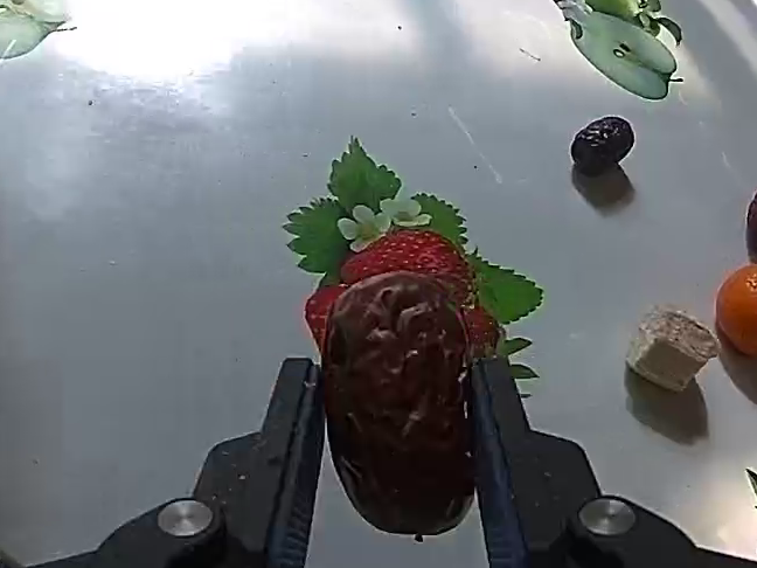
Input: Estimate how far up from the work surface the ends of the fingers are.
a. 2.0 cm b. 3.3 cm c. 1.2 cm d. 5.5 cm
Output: d
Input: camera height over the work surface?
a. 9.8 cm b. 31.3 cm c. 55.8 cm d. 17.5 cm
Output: d
